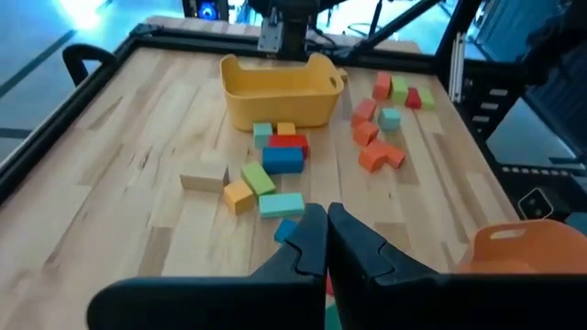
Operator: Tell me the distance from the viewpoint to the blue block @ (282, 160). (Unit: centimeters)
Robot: 44.2 centimeters.
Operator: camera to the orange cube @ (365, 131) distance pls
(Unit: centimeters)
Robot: 50.6 centimeters.
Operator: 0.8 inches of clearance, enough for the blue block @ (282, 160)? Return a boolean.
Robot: False
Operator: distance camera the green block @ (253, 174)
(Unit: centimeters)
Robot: Depth: 43.3 centimeters.
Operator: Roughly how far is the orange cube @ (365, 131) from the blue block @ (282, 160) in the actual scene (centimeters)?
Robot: It comes to 16.1 centimeters.
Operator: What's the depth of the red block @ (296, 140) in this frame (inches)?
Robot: 18.6 inches or so.
